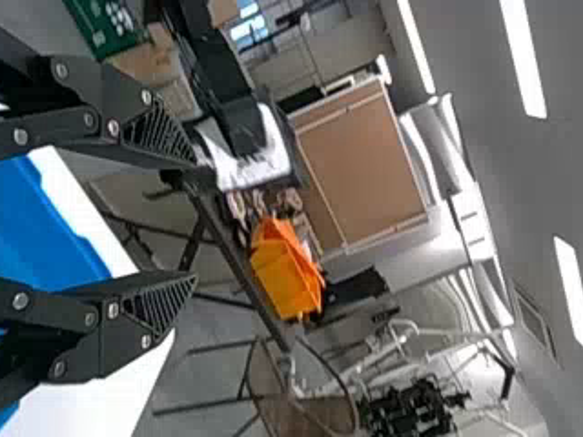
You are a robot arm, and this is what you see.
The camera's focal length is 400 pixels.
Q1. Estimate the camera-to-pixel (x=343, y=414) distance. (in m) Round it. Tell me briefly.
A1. From the lens, pixel (x=343, y=414) is about 2.0 meters away.

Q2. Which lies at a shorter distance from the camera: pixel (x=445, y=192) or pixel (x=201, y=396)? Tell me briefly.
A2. Pixel (x=445, y=192) and pixel (x=201, y=396) differ in depth, and the closer of them is pixel (x=201, y=396).

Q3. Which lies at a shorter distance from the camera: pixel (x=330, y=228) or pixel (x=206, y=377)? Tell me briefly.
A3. Of pixel (x=330, y=228) and pixel (x=206, y=377), the lower depth value goes to pixel (x=206, y=377).

